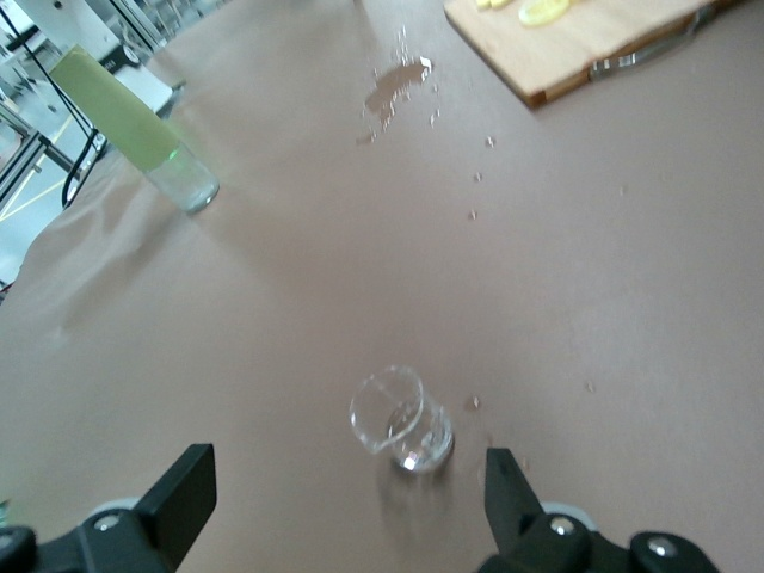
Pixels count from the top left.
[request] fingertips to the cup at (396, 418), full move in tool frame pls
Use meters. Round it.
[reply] The gripper should go 0.02 m right, 0.05 m down and 0.16 m forward.
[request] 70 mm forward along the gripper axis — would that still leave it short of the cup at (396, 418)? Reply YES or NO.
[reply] YES
